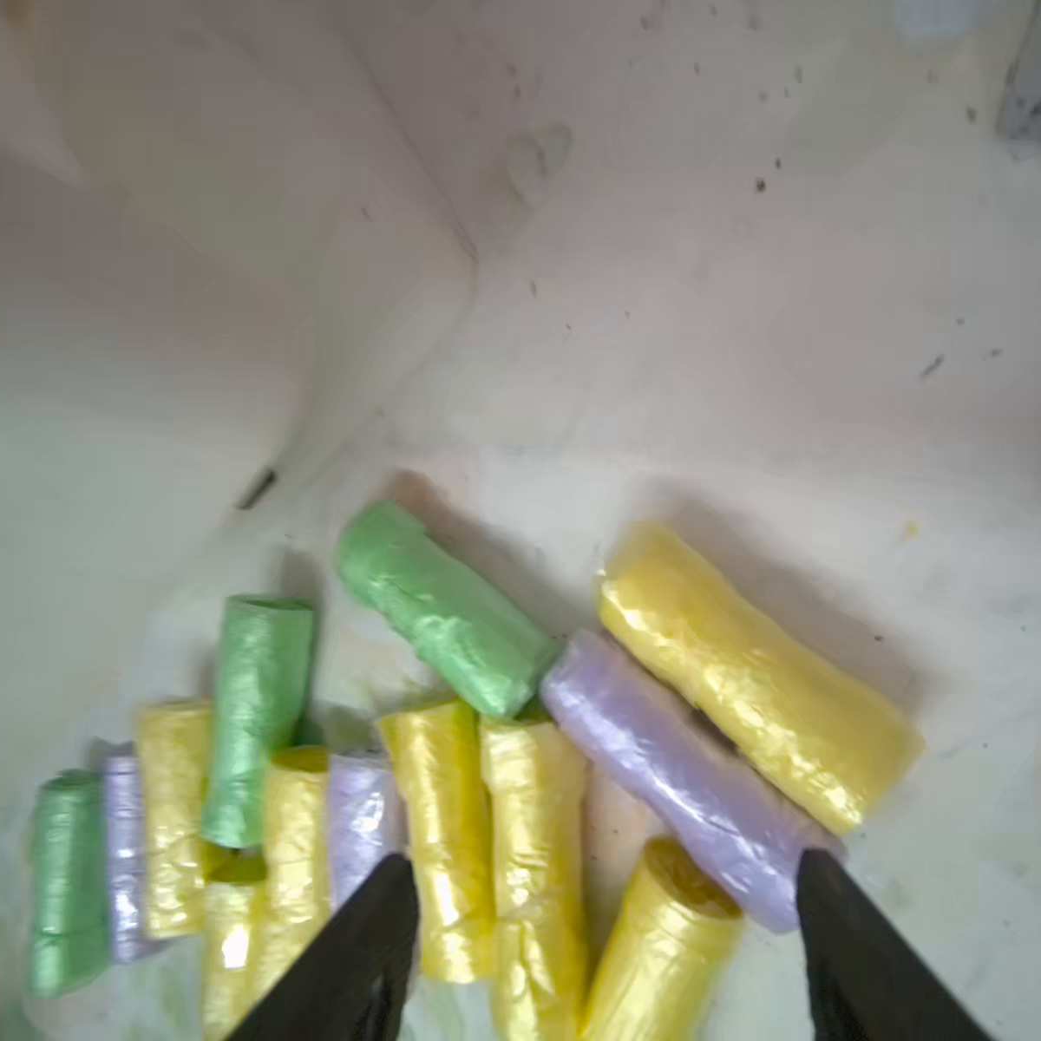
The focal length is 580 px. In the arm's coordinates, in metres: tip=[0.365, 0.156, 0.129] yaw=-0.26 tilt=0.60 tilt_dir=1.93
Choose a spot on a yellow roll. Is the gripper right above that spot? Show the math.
Yellow roll: at (758, 666)
Where the gripper would land: (720, 719)
Error right in the picture ≈ 0.011 m
Error up in the picture ≈ 0.016 m
Picture right, in the arm's axes = (cos(yaw), sin(yaw)) = (cos(-0.26), sin(-0.26)) = (0.966, -0.257)
Picture up, in the arm's axes = (-sin(yaw), cos(yaw)) = (0.257, 0.966)
Move = error right × picture right + error up × picture up = 0.011 × (0.966, -0.257) + 0.016 × (0.257, 0.966) = (0.015, 0.013) m
Goal = tip + move = (0.365, 0.156) + (0.015, 0.013) = (0.380, 0.169) m
Distance to move = √(0.015² + 0.013²) = 0.01985 m
Lined up (within 0.02 m)? 0.01985 < 0.02, so yes
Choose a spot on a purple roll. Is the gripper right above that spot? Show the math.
Purple roll: at (676, 784)
Where the gripper would land: (720, 719)
Error right in the picture ≈ -0.014 m
Error up in the picture ≈ -0.020 m
Picture right, in the arm's axes = (cos(yaw), sin(yaw)) = (cos(-0.26), sin(-0.26)) = (0.966, -0.257)
Picture up, in the arm's axes = (-sin(yaw), cos(yaw)) = (0.257, 0.966)
Move = error right × picture right + error up × picture up = -0.014 × (0.966, -0.257) + (-0.020) × (0.257, 0.966) = (-0.019, -0.016) m
Goal = tip + move = (0.365, 0.156) + (-0.019, -0.016) = (0.346, 0.140) m
Distance to move = √((-0.019)² + (-0.016)²) = 0.025 m
Lined up (within 0.02 m)? 0.025 ≥ 0.02, so no
